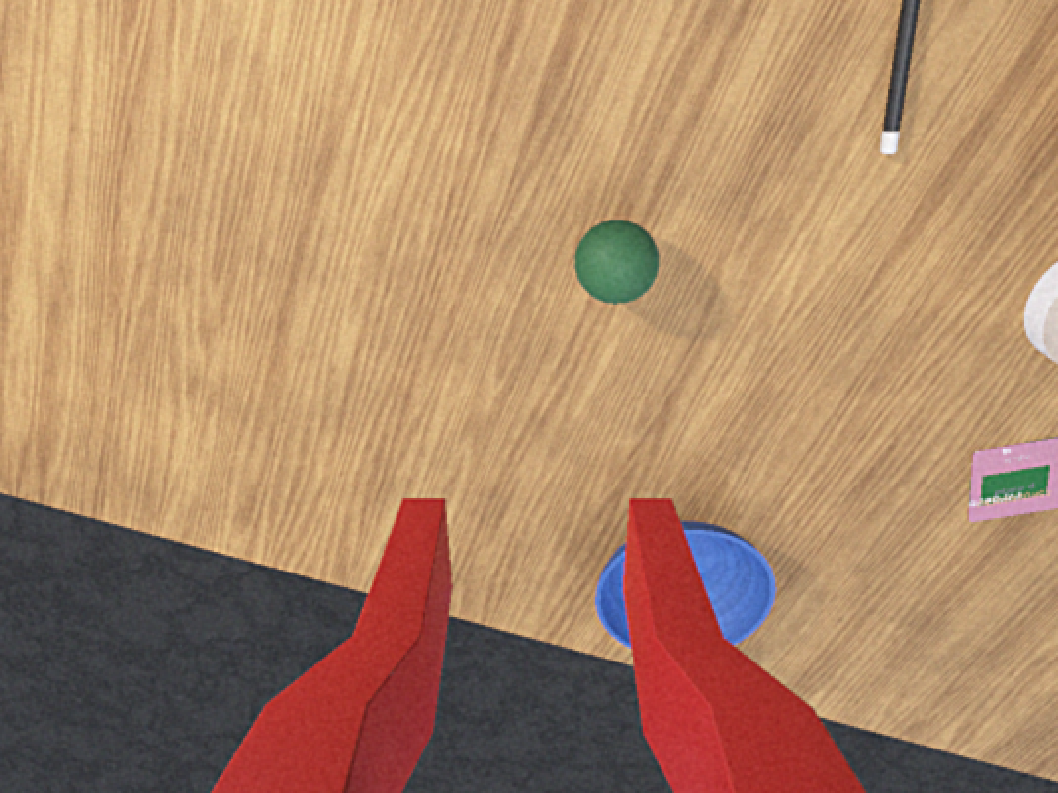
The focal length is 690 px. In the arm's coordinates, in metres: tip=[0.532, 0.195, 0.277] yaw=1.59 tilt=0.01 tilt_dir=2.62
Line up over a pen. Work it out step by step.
Pen: pixel (906, 28)
Going straight down, the gripper lands at: (533, 185)
Offset right in the image: about 0.158 m
Offset up in the image: about 0.067 m
Image right, in the arm's axes = (cos(yaw), sin(yaw)) = (cos(1.59), sin(1.59)) = (-0.019, 1.000)
Image up, in the arm's axes = (-sin(yaw), cos(yaw)) = (-1.000, -0.019)
Move = offset right * image right + offset up * image up = 0.158 * (-0.019, 1.000) + 0.067 * (-1.000, -0.019) = (-0.070, 0.157) m
New position = tip + move = (0.532, 0.195) + (-0.070, 0.157) = (0.462, 0.352) m
Distance to move = sqrt((-0.070)^2 + 0.157^2) = 0.172 m
Lined up before moving (within 0.02 m)? 0.172 >= 0.02, so no
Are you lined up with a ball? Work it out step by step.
Ball: pixel (616, 262)
Going straight down, the gripper lands at: (533, 185)
Offset right in the image: about 0.037 m
Offset up in the image: about -0.025 m
Image right, in the arm's axes = (cos(yaw), sin(yaw)) = (cos(1.59), sin(1.59)) = (-0.019, 1.000)
Image up, in the arm's axes = (-sin(yaw), cos(yaw)) = (-1.000, -0.019)
Move = offset right * image right + offset up * image up = 0.037 * (-0.019, 1.000) + (-0.025) * (-1.000, -0.019) = (0.024, 0.037) m
New position = tip + move = (0.532, 0.195) + (0.024, 0.037) = (0.556, 0.232) m
Distance to move = sqrt(0.024^2 + 0.037^2) = 0.044 m
Lined up (within 0.02 m)? 0.044 >= 0.02, so no
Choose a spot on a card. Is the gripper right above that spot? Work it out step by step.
Card: pixel (1049, 473)
Going straight down, the gripper lands at: (533, 185)
Offset right in the image: about 0.300 m
Offset up in the image: about -0.174 m
Image right, in the arm's axes = (cos(yaw), sin(yaw)) = (cos(1.59), sin(1.59)) = (-0.019, 1.000)
Image up, in the arm's axes = (-sin(yaw), cos(yaw)) = (-1.000, -0.019)
Move = offset right * image right + offset up * image up = 0.300 * (-0.019, 1.000) + (-0.174) * (-1.000, -0.019) = (0.168, 0.303) m
New position = tip + move = (0.532, 0.195) + (0.168, 0.303) = (0.700, 0.498) m
Distance to move = sqrt(0.168^2 + 0.303^2) = 0.346 m
Lined up (within 0.02 m)? 0.346 >= 0.02, so no
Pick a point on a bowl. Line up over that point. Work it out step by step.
Bowl: pixel (724, 578)
Going straight down, the gripper lands at: (533, 185)
Offset right in the image: about 0.119 m
Offset up in the image: about -0.251 m
Image right, in the arm's axes = (cos(yaw), sin(yaw)) = (cos(1.59), sin(1.59)) = (-0.019, 1.000)
Image up, in the arm's axes = (-sin(yaw), cos(yaw)) = (-1.000, -0.019)
Move = offset right * image right + offset up * image up = 0.119 * (-0.019, 1.000) + (-0.251) * (-1.000, -0.019) = (0.249, 0.124) m
New position = tip + move = (0.532, 0.195) + (0.249, 0.124) = (0.781, 0.319) m
Distance to move = sqrt(0.249^2 + 0.124^2) = 0.278 m
Lined up before moving (within 0.02 m)? 0.278 >= 0.02, so no
